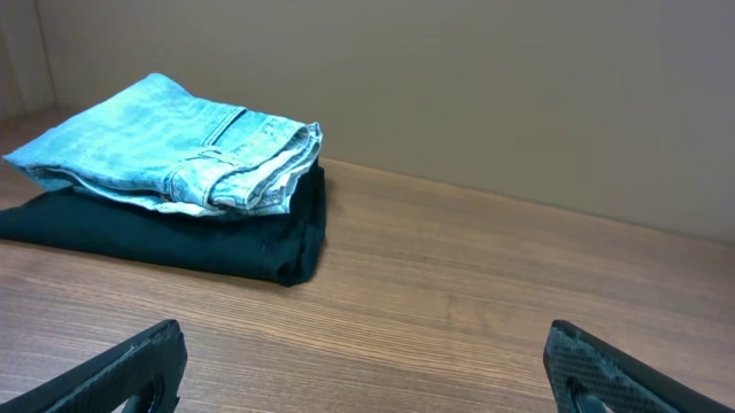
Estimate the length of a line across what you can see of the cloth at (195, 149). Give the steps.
True size ≈ 25.3 cm
Opposite edges: (62, 124), (305, 171)
Size in pixels = √((305 − 62)² + (171 − 124)²) = 248 px
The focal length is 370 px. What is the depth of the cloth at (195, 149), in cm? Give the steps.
Depth = focal length × true size / size in pixels = 370 × 25.3 / 248 = 37.7 cm
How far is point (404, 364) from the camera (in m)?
0.299
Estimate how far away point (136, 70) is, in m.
0.564
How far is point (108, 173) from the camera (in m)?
0.336
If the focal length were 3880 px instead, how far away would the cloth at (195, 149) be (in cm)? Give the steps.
Depth = focal length × true size / size in pixels = 3880 × 25.3 / 248 = 395.8 cm
